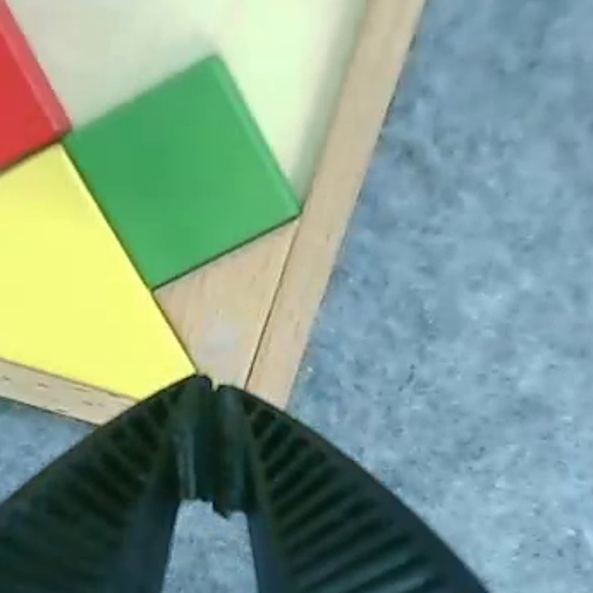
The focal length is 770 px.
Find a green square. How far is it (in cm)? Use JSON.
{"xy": [181, 169], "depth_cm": 15.3}
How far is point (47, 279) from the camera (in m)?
0.161
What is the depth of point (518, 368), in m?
0.171
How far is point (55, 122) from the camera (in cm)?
15.2
